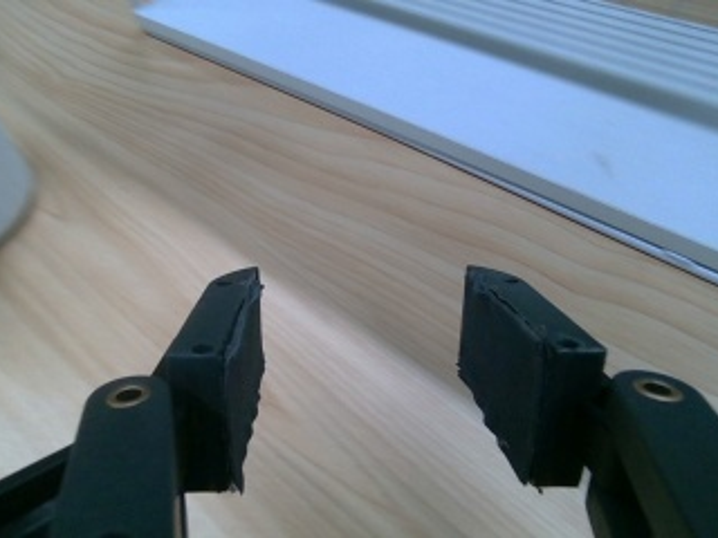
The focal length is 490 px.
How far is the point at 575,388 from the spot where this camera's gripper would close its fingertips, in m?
0.05

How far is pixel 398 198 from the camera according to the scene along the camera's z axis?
0.739 ft

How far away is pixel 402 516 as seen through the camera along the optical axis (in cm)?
14.9

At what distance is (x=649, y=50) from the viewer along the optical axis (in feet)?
0.87

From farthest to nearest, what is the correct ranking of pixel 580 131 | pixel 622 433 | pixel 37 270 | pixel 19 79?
1. pixel 19 79
2. pixel 580 131
3. pixel 37 270
4. pixel 622 433

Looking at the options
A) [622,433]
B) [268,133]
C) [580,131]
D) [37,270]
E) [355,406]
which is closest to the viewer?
[622,433]

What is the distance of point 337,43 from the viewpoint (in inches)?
11.03

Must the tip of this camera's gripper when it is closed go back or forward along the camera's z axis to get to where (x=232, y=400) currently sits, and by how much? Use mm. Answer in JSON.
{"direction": "back", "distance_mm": 40}

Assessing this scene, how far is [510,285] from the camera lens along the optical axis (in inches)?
3.59

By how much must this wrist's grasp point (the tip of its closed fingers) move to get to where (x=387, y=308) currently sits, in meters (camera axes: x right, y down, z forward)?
(0.010, 0.007, 0.079)

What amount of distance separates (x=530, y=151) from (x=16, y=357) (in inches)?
9.12

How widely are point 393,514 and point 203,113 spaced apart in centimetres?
22.2

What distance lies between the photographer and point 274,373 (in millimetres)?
176

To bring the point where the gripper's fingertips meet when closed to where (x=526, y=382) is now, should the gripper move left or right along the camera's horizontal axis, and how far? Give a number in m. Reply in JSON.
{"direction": "right", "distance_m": 0.025}

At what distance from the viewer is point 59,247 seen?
0.21m

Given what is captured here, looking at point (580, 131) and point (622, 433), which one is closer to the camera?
point (622, 433)

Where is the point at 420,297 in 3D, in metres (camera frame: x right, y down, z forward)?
(0.024, 0.011, 0.195)

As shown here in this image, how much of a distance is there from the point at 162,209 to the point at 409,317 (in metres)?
0.13

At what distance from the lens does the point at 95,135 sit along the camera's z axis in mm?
257

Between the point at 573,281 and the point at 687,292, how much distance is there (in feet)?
0.14

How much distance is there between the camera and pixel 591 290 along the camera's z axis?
0.20m

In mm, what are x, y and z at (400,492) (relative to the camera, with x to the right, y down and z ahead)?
(13, 70, 153)

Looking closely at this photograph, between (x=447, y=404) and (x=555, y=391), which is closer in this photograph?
(x=555, y=391)

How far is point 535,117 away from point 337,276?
12.4 centimetres

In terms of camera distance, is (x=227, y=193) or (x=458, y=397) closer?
(x=458, y=397)

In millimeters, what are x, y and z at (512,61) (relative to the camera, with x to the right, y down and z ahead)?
(81, -110, 264)

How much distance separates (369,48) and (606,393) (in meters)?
0.25
